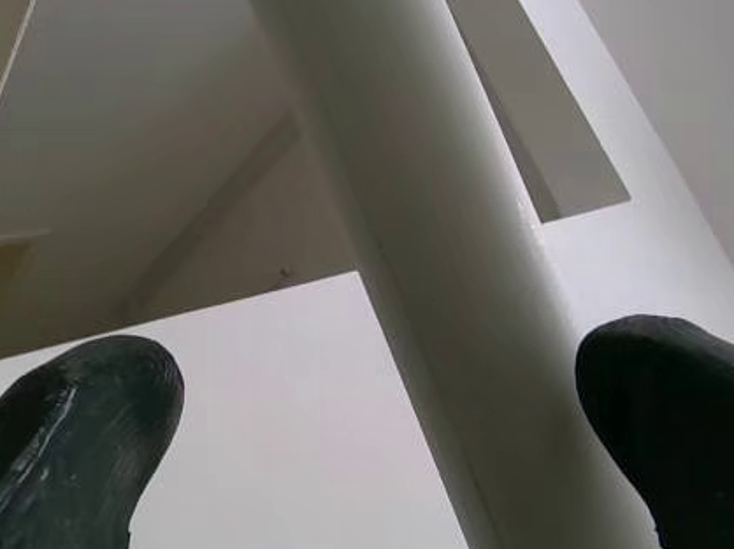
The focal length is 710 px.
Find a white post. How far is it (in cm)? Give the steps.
Position in the image: (399, 120)
Endpoints: (384, 324), (543, 258)
Apparent span = √((543 - 384)² + (324 - 258)²) = 172 px
Real span ≈ 2.4 cm
Depth = focal length · real span / apparent span = 710 · 2.4 / 172 = 9.9 cm
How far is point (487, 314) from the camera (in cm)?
9.5
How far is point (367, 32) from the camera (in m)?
0.097
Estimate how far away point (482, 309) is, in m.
0.095
